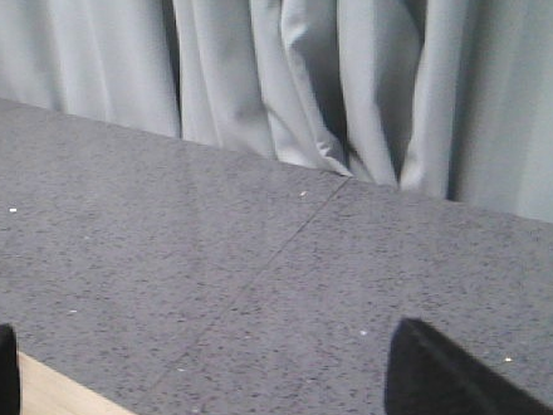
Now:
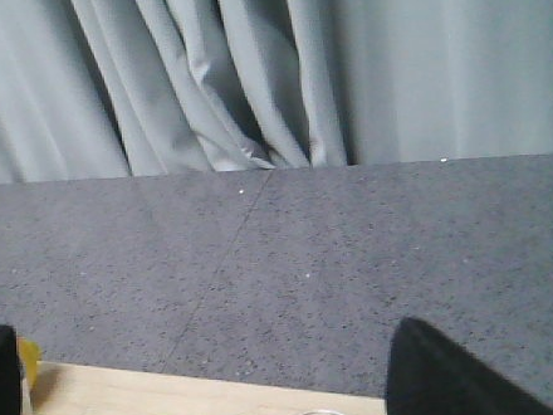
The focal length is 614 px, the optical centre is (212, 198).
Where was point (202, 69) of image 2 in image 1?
[296, 31]
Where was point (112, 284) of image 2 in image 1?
[115, 263]
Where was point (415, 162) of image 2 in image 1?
[537, 221]
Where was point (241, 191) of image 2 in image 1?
[303, 194]
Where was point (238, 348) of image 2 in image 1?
[244, 406]
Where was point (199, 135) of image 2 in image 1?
[270, 111]
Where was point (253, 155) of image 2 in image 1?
[329, 153]
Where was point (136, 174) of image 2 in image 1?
[186, 137]
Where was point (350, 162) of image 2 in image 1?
[449, 197]
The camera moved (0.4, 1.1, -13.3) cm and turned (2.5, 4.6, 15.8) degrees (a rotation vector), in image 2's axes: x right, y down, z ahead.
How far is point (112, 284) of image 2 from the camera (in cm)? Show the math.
Same point in image 1: (115, 263)
Lens distortion: small
Without the rotation = (115, 263) rotated by (-2.5, -4.6, -15.8) degrees = (89, 322)
Parallax in y = 322 - 284 = 38 px
Pixels from centre = 322 - 198 = 124 px
Depth = (focal length · move down - pixels from centre · move ahead) / parallax = (614 · 1.1 - 124 · (-13.3)) / 38 = (675.4 - (-1649.2)) / 38 = 2324.6 / 38 = 61.2 cm
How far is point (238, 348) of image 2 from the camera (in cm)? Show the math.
Same point in image 1: (244, 406)
Lens distortion: small
Without the rotation = (244, 406) rotated by (-2.5, -4.6, -15.8) degrees = (255, 425)
Parallax in y = 425 - 348 = 77 px
Pixels from centre = 425 - 198 = 227 px
Depth = (focal length · move down - pixels from centre · move ahead) / parallax = (614 · 1.1 - 227 · (-13.3)) / 77 = (675.4 - (-3019.1)) / 77 = 3694.5 / 77 = 48.0 cm
